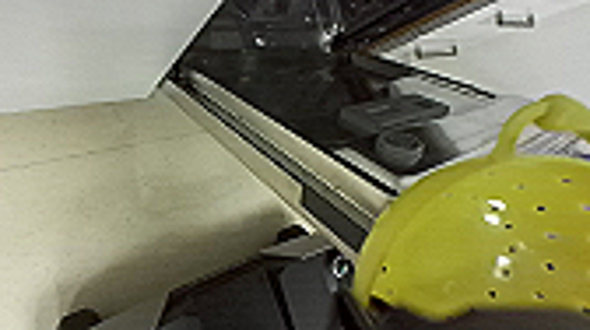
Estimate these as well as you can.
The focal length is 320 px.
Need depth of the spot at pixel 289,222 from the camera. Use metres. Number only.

1.092

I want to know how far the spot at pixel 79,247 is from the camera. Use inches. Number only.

29.3

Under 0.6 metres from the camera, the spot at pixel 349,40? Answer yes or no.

No.

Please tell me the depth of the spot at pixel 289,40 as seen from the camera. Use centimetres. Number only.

95.5

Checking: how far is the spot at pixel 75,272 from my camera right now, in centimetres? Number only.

73.4

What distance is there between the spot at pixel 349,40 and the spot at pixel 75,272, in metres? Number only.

0.946

